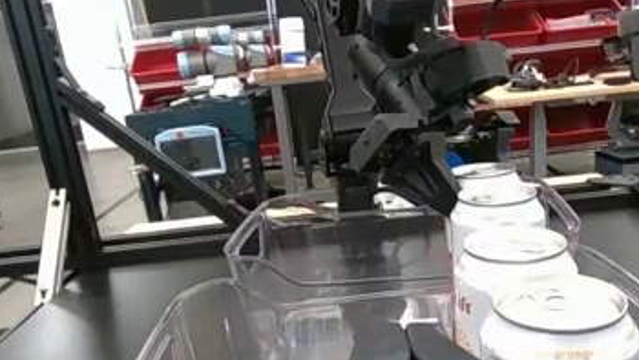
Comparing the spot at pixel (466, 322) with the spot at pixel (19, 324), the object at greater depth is the spot at pixel (19, 324).
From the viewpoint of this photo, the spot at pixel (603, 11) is three thousand one hundred eighty-three millimetres away.
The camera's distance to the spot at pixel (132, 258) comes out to eight hundred ten millimetres.
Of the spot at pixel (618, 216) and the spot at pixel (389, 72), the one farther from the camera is the spot at pixel (618, 216).
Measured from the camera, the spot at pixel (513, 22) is three thousand two hundred sixty-nine millimetres away.
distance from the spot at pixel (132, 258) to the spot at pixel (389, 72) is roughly four hundred seventy-six millimetres
